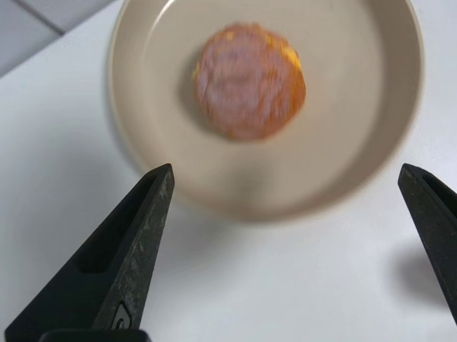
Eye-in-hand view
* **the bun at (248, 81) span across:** 74 mm
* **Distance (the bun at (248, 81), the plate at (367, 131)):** 96 mm
